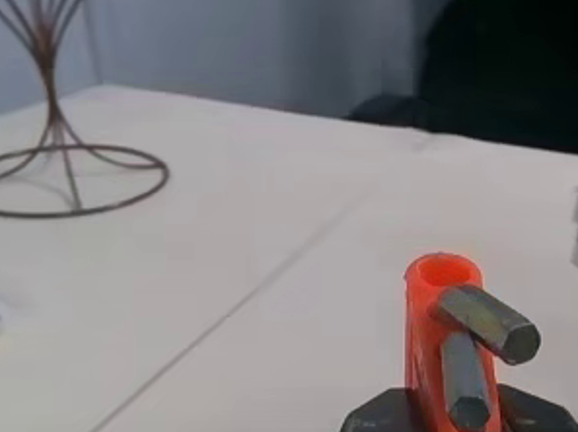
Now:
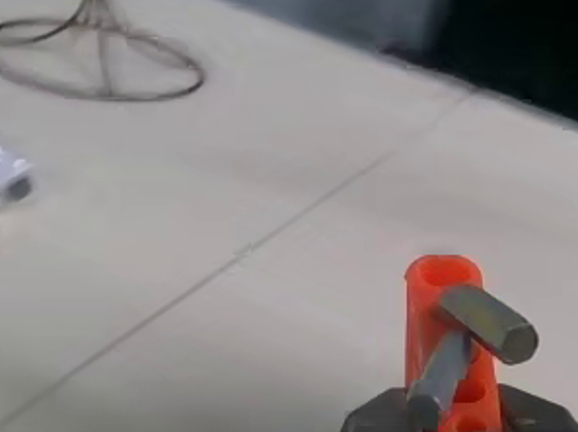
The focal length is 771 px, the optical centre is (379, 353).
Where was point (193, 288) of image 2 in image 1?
[151, 384]
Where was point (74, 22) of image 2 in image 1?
[42, 148]
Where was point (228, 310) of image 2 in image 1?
[184, 398]
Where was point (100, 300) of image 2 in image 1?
[63, 411]
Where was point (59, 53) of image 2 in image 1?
[31, 181]
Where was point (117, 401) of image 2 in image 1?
out of view
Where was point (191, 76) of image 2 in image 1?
[156, 176]
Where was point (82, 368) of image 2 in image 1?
out of view
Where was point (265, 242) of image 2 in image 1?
[222, 325]
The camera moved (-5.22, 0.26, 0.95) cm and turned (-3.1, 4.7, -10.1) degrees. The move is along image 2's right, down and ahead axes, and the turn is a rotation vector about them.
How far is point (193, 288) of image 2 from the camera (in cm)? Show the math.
Match in image 1: (151, 384)
Lens distortion: small
Corrected for the turn = (151, 384) rotated by (3.1, -4.7, 10.1) degrees = (82, 295)
Shift in x = 82 − 193 = -111 px
Pixels from centre = 82 − 379 = -297 px
Depth = (focal length × move right − pixels from centre × move ahead) ÷ shift = (771 × (-5.22) − (-297) × 0.95) ÷ (-111) = (-4024.62 − (-282.15)) ÷ (-111) = -3742.47 ÷ (-111) = 33.7 cm
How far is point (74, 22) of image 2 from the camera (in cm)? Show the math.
Match in image 1: (42, 148)
Lens distortion: too large to triangulate
Estimated depth ≈ 57.6 cm
